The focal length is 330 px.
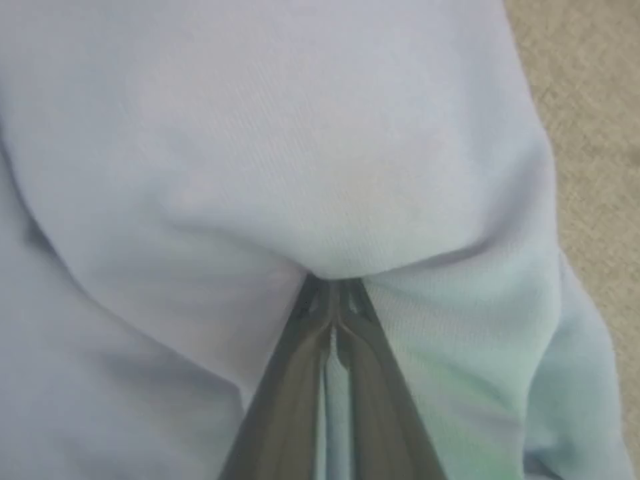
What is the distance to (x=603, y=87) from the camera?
103 mm

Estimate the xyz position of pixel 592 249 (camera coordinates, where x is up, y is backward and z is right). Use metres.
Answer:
(-0.003, -0.103, 0.087)

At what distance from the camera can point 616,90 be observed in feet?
0.339

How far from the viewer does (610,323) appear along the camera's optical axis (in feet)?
0.340

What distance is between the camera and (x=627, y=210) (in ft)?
0.341

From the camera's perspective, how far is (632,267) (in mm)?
105

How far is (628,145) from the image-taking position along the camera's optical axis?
0.104m

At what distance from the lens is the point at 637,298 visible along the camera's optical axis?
105 millimetres

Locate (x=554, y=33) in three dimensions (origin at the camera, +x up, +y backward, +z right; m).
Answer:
(0.065, -0.100, 0.074)

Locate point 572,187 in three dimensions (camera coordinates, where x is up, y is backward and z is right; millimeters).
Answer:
(16, -101, 79)

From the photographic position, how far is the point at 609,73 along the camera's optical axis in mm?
103

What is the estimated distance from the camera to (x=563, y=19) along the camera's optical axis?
0.330ft
